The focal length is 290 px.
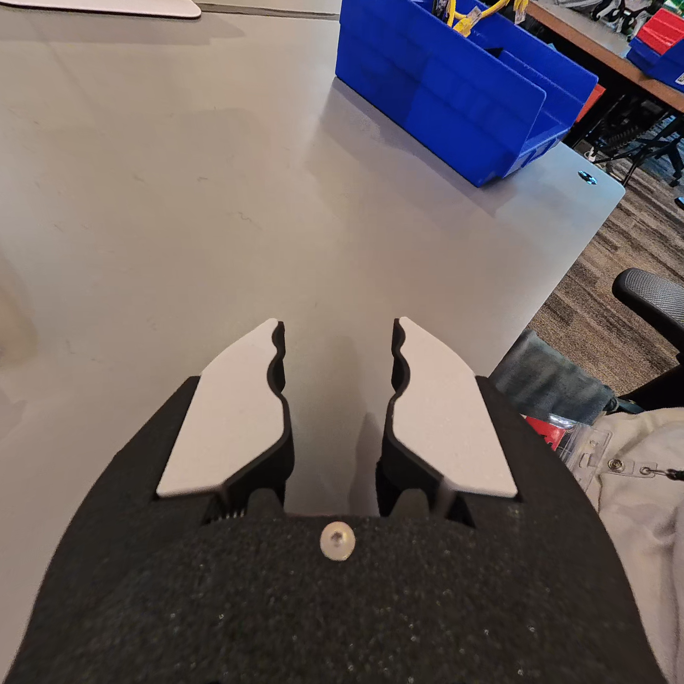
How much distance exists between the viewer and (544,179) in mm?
428

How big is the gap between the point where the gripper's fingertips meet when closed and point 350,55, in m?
0.441

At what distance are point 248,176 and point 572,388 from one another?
41.2cm

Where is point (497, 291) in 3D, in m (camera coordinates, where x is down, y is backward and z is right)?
(-0.048, -0.273, 0.147)

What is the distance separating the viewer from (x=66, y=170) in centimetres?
20.7

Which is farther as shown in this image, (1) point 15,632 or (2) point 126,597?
(1) point 15,632

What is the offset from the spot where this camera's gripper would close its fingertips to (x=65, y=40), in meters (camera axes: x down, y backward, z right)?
(-0.284, -0.136, -0.269)

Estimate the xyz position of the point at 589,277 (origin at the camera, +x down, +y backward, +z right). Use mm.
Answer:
(-368, -1644, 1420)

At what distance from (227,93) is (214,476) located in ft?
1.313

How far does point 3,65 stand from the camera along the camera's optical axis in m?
0.240

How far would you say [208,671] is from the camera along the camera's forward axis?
3.7cm

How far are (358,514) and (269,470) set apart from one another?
106mm

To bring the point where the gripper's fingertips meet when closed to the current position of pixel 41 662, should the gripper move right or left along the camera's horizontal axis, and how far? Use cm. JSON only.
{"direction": "left", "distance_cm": 4.1}

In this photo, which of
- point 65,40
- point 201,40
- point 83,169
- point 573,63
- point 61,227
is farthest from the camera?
point 573,63

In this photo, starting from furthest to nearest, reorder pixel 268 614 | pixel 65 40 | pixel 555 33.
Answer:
pixel 555 33
pixel 65 40
pixel 268 614

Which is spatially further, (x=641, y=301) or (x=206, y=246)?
(x=641, y=301)

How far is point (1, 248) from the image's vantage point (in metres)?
0.168

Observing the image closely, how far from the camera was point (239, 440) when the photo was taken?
71 millimetres

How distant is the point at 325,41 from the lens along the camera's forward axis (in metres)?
0.460

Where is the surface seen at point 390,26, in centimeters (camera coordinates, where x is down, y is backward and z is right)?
(-36.3, -33.0, 5.6)

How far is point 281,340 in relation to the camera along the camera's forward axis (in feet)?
0.390

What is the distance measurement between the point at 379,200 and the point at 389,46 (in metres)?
0.215

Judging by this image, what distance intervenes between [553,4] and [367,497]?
7.283 ft

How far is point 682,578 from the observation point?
0.176 meters

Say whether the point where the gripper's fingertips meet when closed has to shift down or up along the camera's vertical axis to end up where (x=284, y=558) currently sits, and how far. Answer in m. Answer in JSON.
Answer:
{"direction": "down", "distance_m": 0.045}

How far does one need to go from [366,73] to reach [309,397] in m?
0.443

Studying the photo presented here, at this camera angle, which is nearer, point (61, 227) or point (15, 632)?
point (15, 632)
